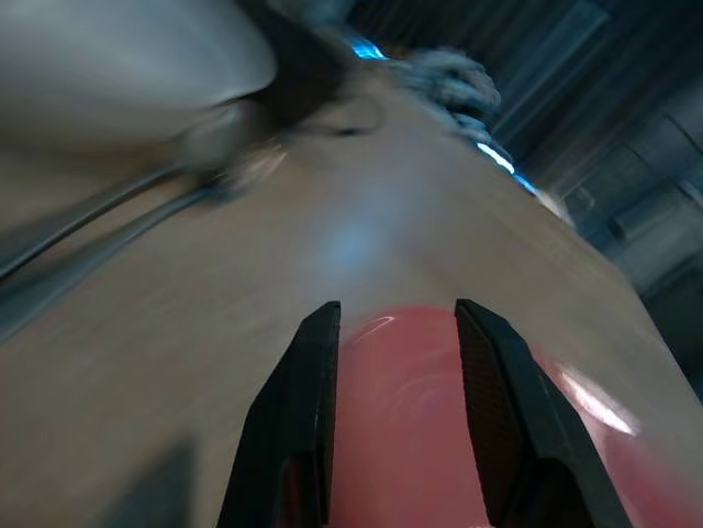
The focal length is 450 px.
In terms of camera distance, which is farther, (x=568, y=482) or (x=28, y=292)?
(x=28, y=292)

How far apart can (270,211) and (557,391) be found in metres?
0.183

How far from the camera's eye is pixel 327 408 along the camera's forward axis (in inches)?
2.97

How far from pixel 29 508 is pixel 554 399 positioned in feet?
0.377

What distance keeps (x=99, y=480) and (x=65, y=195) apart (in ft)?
0.339

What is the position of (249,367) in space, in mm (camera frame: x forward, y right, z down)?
(162, -37, 38)

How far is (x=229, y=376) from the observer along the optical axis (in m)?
0.154

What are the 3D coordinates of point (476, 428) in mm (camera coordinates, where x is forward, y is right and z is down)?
(88, 24, 32)

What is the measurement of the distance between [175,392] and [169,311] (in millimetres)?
31

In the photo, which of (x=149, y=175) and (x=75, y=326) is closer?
(x=75, y=326)

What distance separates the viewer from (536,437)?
6.7cm

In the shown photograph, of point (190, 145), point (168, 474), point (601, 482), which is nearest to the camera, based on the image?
point (601, 482)

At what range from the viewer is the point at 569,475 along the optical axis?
63 mm

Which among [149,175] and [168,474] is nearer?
[168,474]

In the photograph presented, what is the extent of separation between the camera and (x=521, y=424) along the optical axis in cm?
7.0

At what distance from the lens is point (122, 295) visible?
0.498 feet

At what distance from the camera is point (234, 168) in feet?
0.794

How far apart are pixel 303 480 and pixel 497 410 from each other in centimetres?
3.5

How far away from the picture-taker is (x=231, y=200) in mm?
223

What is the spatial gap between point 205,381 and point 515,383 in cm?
10.7

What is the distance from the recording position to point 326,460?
0.234 feet

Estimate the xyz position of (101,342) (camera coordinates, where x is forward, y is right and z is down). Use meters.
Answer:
(0.137, -0.077, 0.024)

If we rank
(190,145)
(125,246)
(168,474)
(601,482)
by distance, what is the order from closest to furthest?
(601,482) < (168,474) < (125,246) < (190,145)
